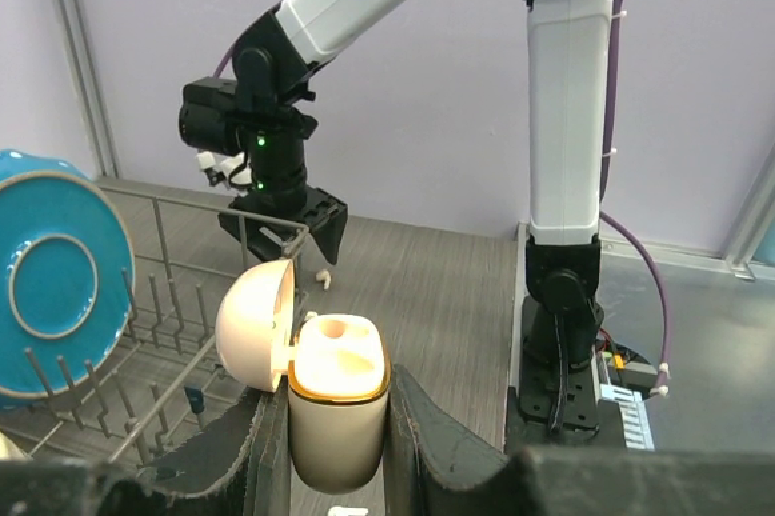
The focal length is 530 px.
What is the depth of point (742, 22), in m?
0.591
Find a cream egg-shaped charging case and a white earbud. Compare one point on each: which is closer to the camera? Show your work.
Cream egg-shaped charging case: at (335, 364), depth ≈ 11.5 cm
White earbud: at (340, 515), depth ≈ 39.1 cm
Depths: 11.5 < 39.1
Answer: cream egg-shaped charging case
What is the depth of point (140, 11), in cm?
77.5
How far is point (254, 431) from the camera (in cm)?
9.3
